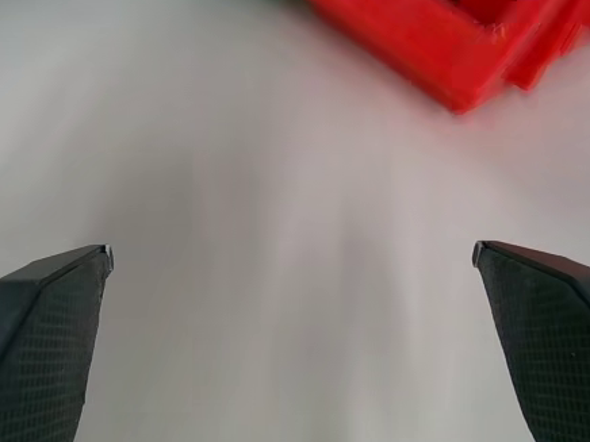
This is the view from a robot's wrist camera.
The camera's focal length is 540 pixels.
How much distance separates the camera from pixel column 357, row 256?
18.8 cm.
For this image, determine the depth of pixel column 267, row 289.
17.4 cm.
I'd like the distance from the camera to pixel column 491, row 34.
20.0 cm.
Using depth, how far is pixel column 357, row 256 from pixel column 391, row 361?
4.0 cm.
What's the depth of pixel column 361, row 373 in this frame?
16.0 cm.
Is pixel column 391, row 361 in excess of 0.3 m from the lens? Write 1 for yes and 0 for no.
0
